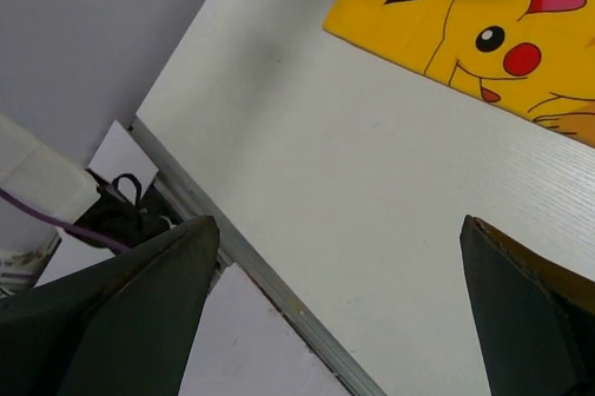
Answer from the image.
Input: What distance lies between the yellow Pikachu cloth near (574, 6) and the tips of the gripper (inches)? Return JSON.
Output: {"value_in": 15.4}
